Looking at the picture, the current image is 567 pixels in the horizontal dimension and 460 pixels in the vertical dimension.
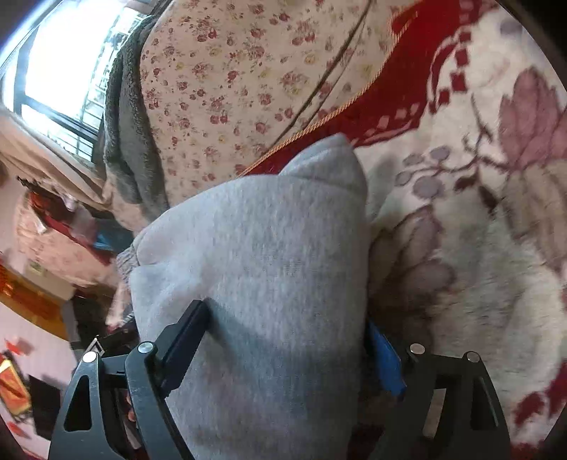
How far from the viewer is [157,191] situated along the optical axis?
2.038 ft

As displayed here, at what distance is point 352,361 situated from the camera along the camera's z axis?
89 millimetres

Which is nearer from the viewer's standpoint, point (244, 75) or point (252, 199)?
point (252, 199)

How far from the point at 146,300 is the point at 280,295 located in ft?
0.373

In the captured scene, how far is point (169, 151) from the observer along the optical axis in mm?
537

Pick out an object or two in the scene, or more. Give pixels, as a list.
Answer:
- bright window (64, 64)

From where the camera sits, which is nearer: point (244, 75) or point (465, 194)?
point (465, 194)

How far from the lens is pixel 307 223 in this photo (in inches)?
3.99

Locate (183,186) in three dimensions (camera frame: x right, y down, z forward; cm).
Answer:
(-28.8, -17.0, 58.2)

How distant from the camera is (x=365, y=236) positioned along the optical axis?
0.117 metres

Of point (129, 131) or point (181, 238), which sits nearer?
point (181, 238)

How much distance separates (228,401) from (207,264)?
2.90 inches

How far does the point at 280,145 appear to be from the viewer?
0.399 metres

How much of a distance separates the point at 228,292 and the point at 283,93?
1.255 feet

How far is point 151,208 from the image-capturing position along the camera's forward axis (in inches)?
25.53

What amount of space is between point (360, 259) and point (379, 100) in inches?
11.63

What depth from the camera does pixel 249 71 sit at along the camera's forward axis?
33.6cm

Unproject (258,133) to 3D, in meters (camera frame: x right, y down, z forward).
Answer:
(-0.045, -0.225, 0.403)
